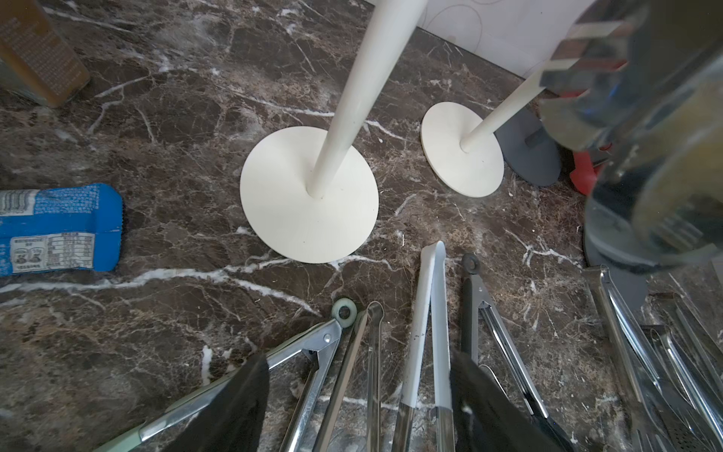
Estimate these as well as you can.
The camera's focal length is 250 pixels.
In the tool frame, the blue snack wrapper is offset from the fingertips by 0.204 meters left, 0.009 meters up and 0.092 meters forward.
